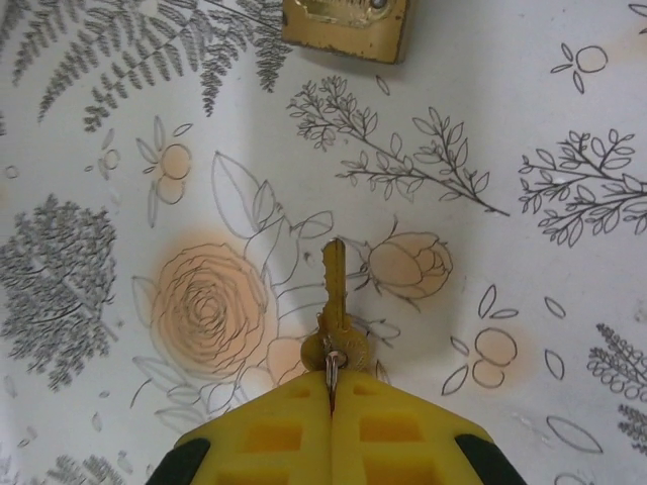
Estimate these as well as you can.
[request] Compute the depth of the spot at (608, 295) in camera coordinates.
[reply] 80mm.
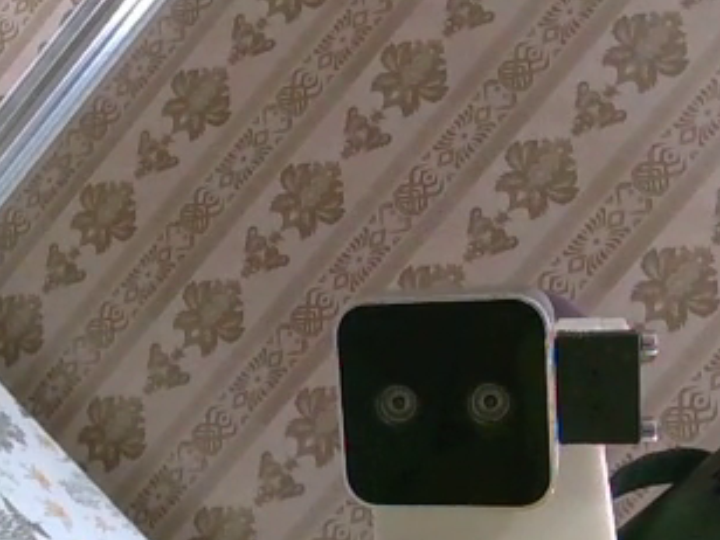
[request] Compute the depth of the spot at (681, 358) in camera coordinates.
[reply] 704mm.
